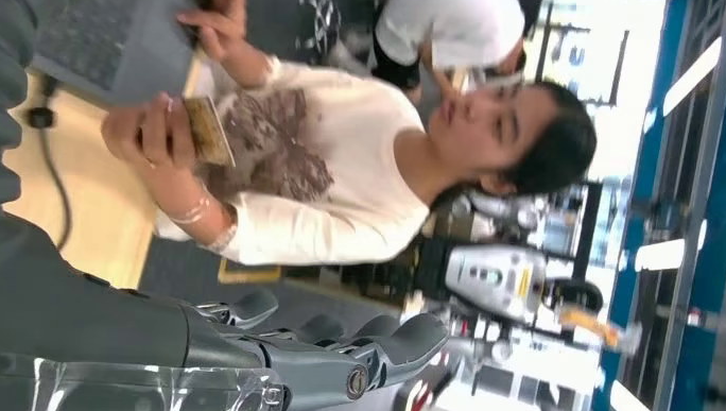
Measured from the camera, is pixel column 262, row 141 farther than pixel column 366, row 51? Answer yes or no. No.
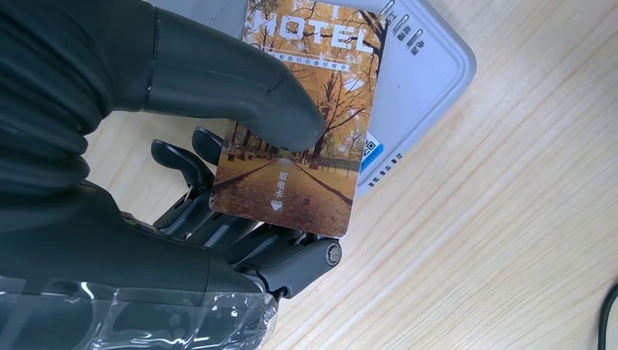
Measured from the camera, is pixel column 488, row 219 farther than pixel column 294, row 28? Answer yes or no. Yes.
